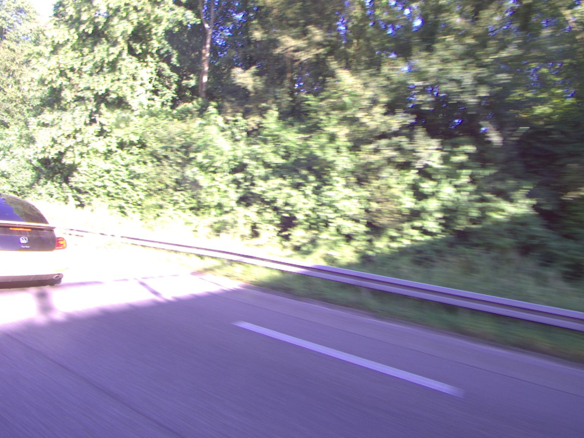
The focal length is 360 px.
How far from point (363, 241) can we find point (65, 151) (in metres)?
17.2

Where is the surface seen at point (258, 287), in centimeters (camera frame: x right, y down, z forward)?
(-88, 168, 916)

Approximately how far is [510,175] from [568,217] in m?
1.88

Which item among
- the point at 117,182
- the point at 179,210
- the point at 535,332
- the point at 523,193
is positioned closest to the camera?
the point at 535,332

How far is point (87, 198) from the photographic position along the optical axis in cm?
1861

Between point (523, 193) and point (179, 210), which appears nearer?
point (523, 193)

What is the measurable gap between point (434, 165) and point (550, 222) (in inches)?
154

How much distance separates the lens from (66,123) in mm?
17563

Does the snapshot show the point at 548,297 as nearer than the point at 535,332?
No

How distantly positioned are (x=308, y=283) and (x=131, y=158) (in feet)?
41.0

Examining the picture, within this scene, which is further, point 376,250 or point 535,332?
point 376,250

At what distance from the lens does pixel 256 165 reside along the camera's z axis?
13.7 metres

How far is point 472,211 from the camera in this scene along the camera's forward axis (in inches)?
406

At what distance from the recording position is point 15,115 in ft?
96.6

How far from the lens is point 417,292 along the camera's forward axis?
298 inches

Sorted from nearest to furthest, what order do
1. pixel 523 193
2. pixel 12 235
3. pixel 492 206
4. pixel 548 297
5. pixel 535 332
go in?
pixel 12 235 → pixel 535 332 → pixel 548 297 → pixel 492 206 → pixel 523 193

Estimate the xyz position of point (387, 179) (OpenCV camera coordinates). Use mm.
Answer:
(3008, -1200, 11545)

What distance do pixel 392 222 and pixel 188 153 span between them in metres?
9.31

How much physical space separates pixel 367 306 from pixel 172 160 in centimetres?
1134

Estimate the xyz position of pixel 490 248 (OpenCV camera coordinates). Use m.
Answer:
(5.39, 0.77, 10.03)

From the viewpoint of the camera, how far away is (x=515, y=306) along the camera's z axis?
266 inches

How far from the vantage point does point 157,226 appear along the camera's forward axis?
1438 cm

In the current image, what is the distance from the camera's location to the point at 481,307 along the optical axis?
6.99 meters
